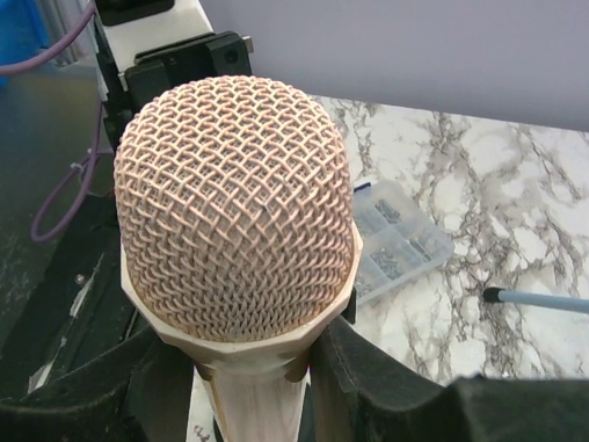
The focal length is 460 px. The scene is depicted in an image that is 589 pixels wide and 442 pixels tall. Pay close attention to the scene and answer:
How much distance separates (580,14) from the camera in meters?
0.694

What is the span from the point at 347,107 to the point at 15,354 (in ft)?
1.999

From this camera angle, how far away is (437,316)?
540 millimetres

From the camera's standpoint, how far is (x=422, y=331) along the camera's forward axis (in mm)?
526

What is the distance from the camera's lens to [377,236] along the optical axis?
1.863ft

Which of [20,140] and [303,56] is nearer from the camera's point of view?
[20,140]

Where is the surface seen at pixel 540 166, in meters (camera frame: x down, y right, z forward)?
(-0.084, 0.381, 0.722)

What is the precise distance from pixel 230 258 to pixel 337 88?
0.801 meters

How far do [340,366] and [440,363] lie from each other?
46.0 cm

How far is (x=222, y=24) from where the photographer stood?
770 millimetres

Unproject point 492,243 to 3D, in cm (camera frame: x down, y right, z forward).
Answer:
(3.0, 26.4, 61.6)

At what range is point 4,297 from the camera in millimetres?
517

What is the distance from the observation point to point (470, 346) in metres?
0.518

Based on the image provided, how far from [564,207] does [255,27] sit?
0.550 metres

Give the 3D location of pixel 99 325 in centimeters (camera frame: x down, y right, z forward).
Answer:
(12.0, -22.4, 50.4)

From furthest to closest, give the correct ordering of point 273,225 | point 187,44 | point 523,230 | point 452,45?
1. point 452,45
2. point 523,230
3. point 187,44
4. point 273,225

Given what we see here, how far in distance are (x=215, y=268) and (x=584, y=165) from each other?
81.3 cm

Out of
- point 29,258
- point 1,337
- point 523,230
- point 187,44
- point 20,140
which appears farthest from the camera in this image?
point 20,140

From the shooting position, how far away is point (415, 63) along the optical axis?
777mm

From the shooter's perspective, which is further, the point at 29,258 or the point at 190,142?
the point at 29,258

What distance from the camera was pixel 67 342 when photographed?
1.596ft

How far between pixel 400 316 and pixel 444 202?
0.205m

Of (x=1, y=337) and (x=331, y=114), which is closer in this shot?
(x=1, y=337)
